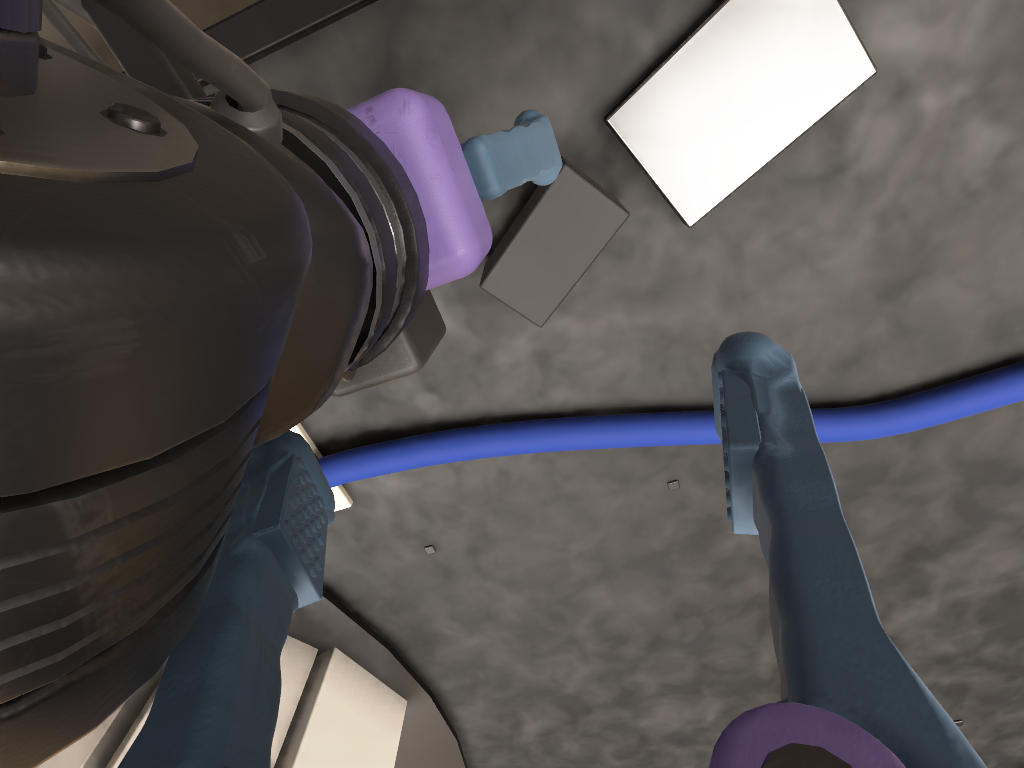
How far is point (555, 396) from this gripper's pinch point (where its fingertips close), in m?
0.29

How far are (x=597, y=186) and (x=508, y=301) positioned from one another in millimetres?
87

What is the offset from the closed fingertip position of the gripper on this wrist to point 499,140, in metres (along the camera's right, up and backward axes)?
(-0.004, 0.096, -0.047)

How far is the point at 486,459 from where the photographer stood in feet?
1.50

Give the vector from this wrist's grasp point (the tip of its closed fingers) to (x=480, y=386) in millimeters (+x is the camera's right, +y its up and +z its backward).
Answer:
(-25, 9, -288)

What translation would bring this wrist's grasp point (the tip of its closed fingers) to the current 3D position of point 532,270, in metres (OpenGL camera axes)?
(0.013, 0.082, -0.190)

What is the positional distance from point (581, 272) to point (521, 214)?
0.06m

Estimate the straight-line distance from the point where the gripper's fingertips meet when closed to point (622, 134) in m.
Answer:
0.26

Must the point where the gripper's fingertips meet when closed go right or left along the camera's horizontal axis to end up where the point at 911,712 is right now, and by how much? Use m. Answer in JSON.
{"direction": "right", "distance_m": 0.040}

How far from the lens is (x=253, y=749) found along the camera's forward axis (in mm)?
75

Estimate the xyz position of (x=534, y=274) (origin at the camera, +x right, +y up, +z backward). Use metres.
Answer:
(0.014, 0.069, -0.327)

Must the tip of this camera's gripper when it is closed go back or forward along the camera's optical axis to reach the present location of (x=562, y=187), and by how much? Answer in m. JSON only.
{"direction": "forward", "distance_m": 0.167}

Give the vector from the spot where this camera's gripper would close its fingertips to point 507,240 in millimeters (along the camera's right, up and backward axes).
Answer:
(-2, 102, -195)

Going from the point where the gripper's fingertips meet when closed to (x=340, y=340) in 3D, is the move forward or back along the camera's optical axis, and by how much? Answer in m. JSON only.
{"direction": "back", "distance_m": 0.034}

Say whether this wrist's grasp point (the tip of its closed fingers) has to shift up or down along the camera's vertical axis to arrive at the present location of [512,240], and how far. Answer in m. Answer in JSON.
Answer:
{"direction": "up", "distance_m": 0.098}

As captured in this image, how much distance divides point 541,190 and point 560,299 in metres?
0.07

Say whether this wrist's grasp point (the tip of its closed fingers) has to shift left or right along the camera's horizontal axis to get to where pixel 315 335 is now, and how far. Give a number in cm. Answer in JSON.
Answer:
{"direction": "left", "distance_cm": 3.5}

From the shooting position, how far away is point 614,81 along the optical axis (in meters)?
0.32

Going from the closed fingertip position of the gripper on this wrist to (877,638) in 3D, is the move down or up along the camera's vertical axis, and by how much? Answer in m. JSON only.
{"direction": "down", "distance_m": 0.017}

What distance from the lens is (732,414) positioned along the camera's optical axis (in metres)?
0.10
